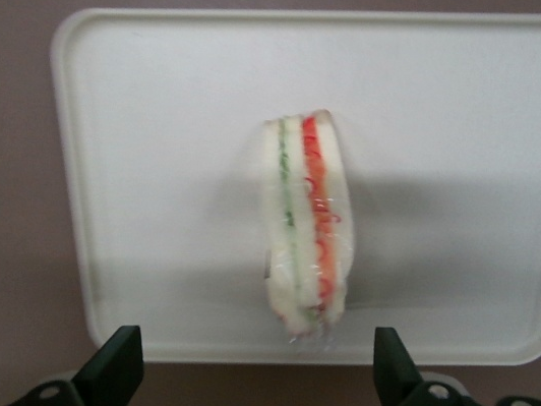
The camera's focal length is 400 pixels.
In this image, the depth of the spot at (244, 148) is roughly 289mm.
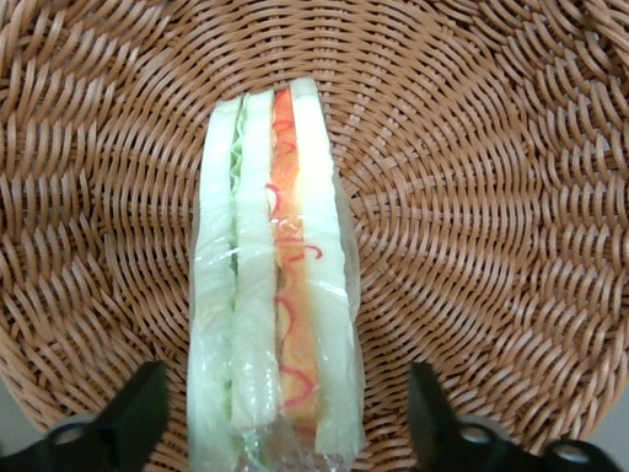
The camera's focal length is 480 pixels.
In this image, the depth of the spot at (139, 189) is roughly 231mm.
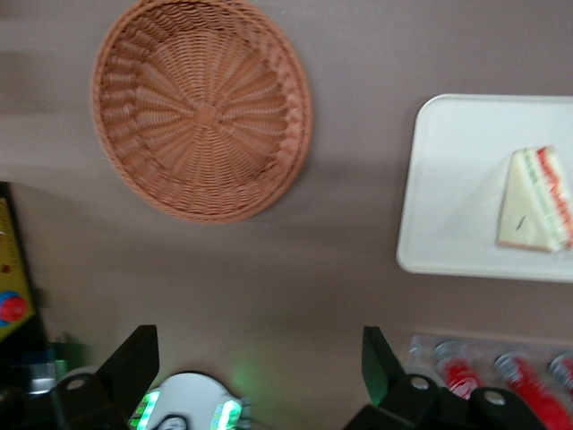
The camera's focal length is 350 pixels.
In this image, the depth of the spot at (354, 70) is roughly 457mm.
